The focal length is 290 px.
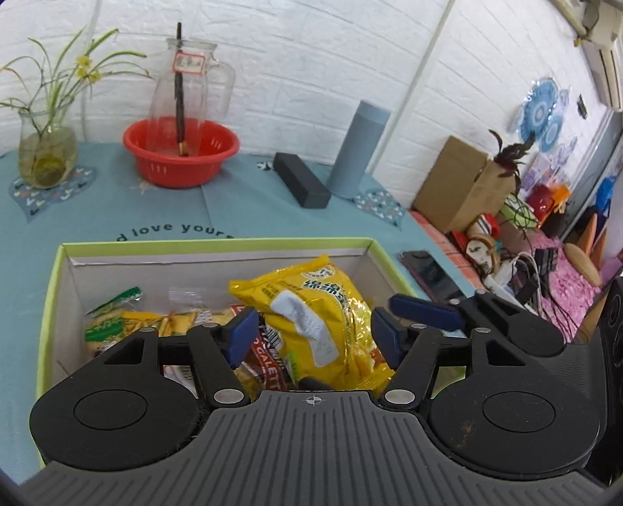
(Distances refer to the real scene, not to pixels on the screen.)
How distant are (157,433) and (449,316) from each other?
0.18m

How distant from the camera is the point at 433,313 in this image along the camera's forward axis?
187 mm

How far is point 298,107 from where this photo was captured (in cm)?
54.0

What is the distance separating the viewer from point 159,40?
34.0 cm

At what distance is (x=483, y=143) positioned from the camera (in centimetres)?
82.6

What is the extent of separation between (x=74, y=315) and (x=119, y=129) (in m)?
0.41

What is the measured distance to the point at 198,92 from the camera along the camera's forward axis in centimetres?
36.9

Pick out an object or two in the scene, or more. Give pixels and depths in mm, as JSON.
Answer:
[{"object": "green box", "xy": [218, 244], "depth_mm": 213}, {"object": "yellow snack bag", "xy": [312, 323], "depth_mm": 175}, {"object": "desk", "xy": [97, 218], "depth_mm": 289}]

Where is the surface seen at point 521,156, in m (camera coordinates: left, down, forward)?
(-0.593, -0.256, 0.665)

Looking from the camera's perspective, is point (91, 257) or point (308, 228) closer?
point (91, 257)

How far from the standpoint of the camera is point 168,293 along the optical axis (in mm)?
221

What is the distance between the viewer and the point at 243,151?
0.56 meters

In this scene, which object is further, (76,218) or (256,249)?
(76,218)

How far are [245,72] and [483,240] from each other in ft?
2.43

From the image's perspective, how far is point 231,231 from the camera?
0.37 m

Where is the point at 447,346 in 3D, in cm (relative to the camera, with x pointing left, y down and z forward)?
(-4.5, 3.6, 9.0)

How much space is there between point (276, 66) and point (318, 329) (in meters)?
0.48
